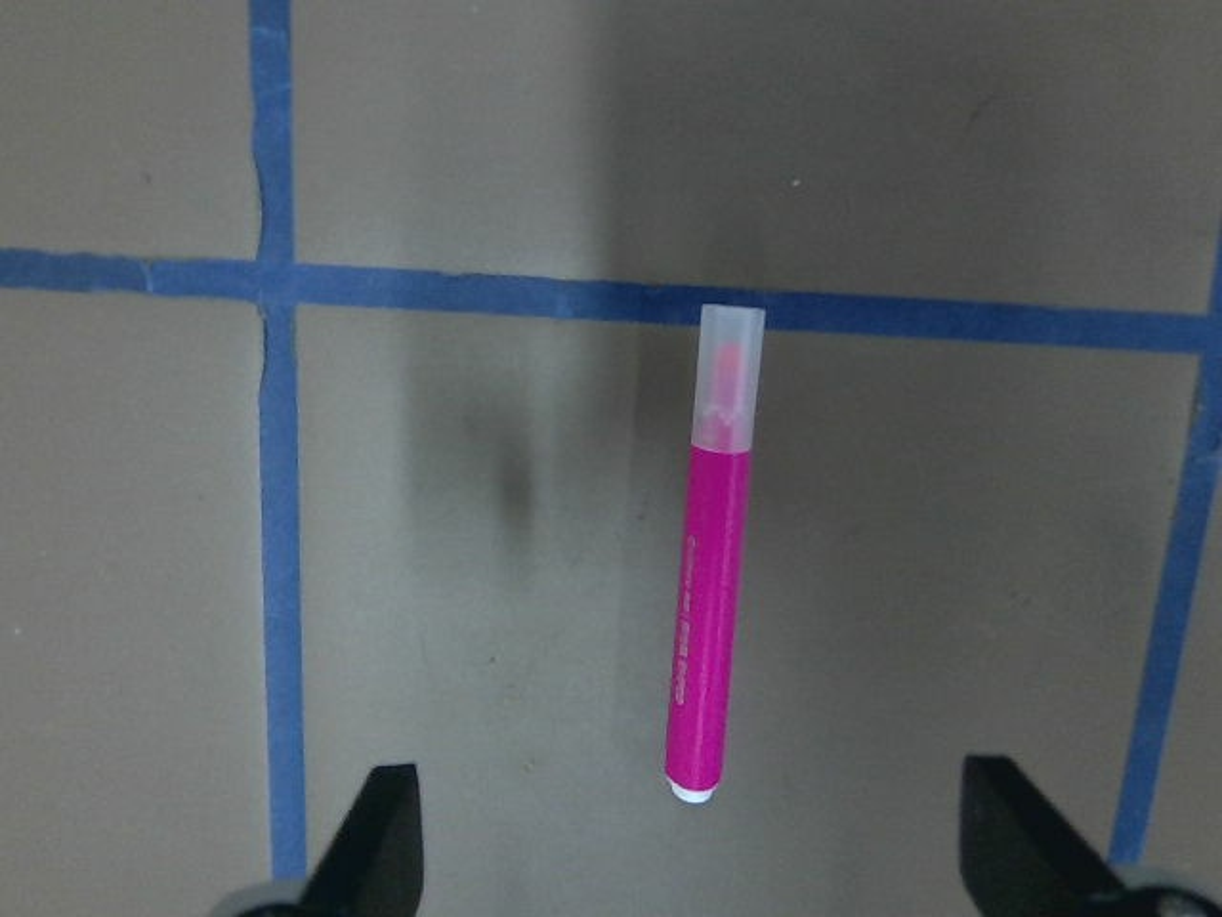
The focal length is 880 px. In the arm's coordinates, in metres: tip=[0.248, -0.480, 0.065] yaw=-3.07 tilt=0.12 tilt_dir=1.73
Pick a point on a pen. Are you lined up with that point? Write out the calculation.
Pen: pixel (707, 614)
Where the gripper would land: (660, 623)
Gap right in the image ≈ 0.011 m
Gap up in the image ≈ 0.007 m
Image right, in the arm's axes = (cos(yaw), sin(yaw)) = (cos(-3.07), sin(-3.07)) = (-0.997, -0.072)
Image up, in the arm's axes = (-sin(yaw), cos(yaw)) = (0.072, -0.997)
Move = gap right × image right + gap up × image up = 0.011 × (-0.997, -0.072) + 0.007 × (0.072, -0.997) = (-0.010, -0.008) m
Target = tip + move = (0.248, -0.480) + (-0.010, -0.008) = (0.238, -0.488) m
Distance to move = √((-0.010)² + (-0.008)²) = 0.013 m
Lined up (within 0.02 m)? 0.013 < 0.02, so yes
